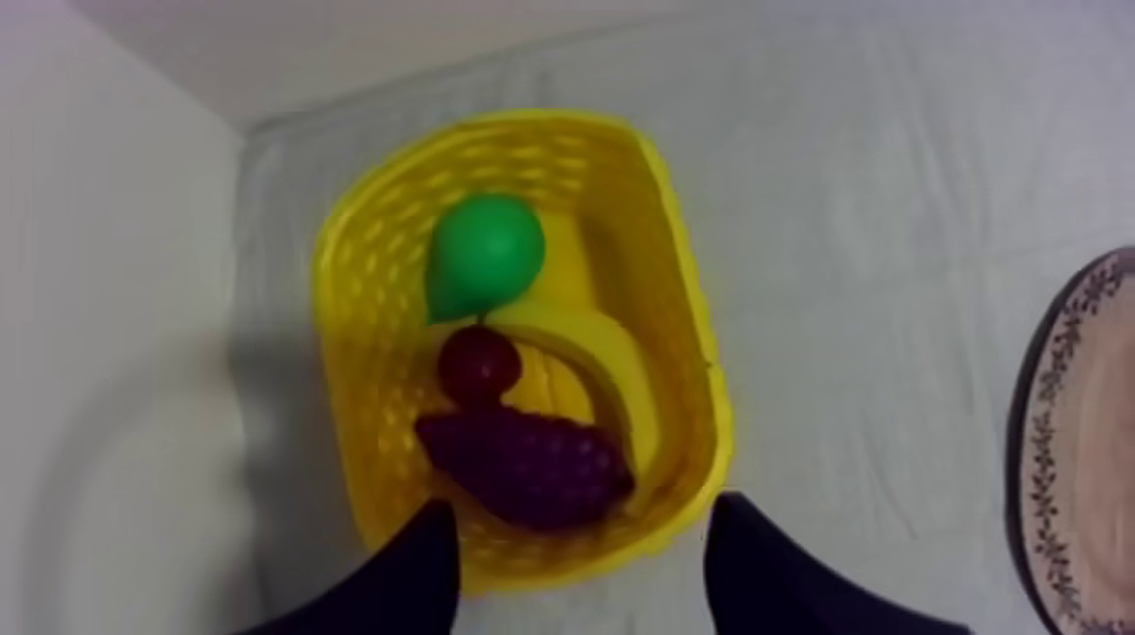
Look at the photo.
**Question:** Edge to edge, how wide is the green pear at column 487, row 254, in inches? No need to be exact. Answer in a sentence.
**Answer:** Edge to edge, the green pear at column 487, row 254 spans 3 in.

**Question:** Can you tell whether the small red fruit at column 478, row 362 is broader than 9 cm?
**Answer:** no

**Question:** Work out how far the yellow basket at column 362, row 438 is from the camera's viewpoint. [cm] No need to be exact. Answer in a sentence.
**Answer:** The distance from the camera to the yellow basket at column 362, row 438 is 32 cm.

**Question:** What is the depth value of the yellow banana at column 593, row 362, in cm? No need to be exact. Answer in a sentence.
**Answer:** The camera is separated from the yellow banana at column 593, row 362 by 38 cm.

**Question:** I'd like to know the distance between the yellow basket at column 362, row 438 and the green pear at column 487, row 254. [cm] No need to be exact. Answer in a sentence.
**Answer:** A straight line from the yellow basket at column 362, row 438 to the green pear at column 487, row 254 would be 13 cm long.

